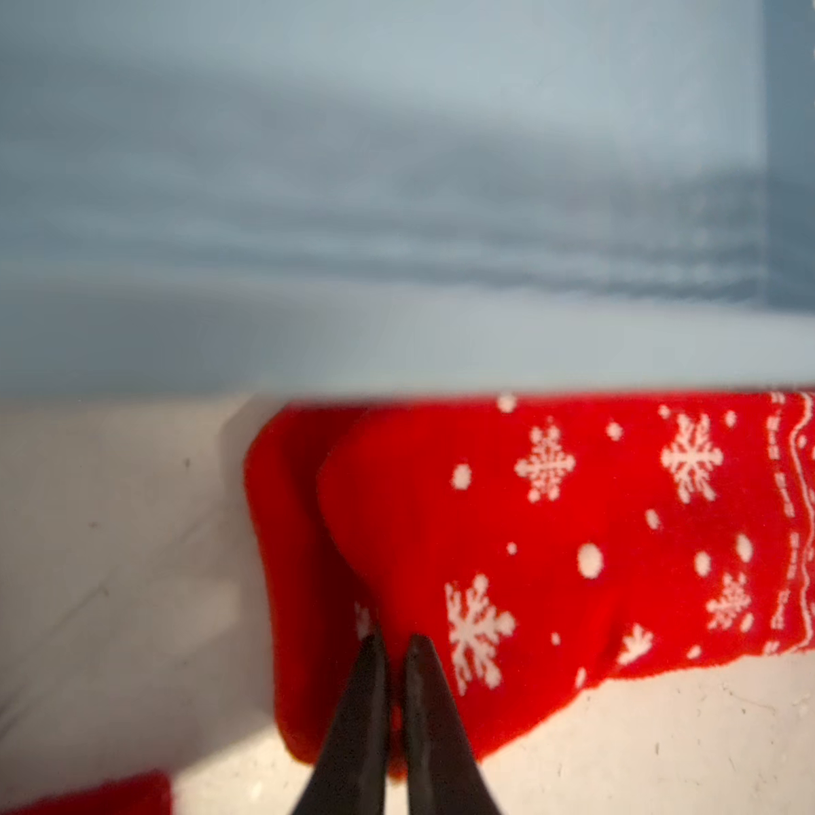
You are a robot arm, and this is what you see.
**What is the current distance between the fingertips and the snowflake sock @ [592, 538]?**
5.7 centimetres

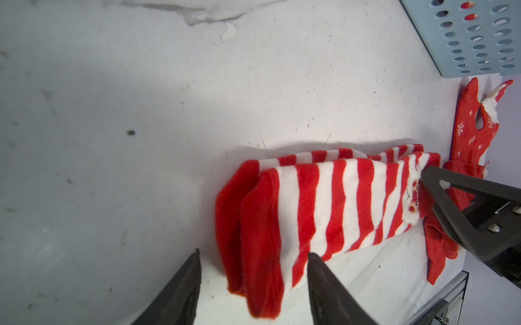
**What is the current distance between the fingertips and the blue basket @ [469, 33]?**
26.6 centimetres

